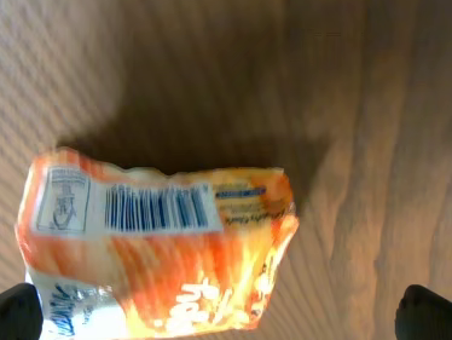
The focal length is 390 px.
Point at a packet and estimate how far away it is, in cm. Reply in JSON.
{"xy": [152, 247], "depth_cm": 9.3}
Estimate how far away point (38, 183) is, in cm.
9.8
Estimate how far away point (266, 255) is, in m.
0.100
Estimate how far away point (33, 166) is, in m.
0.103
